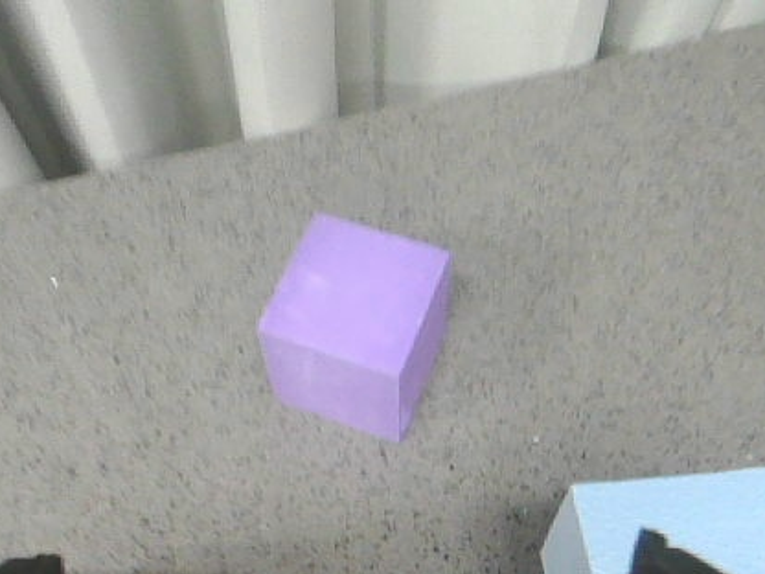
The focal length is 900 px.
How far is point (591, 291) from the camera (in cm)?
41.6
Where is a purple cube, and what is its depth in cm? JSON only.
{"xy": [353, 321], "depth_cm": 34.2}
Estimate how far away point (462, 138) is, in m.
0.462
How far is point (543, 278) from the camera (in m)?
0.420
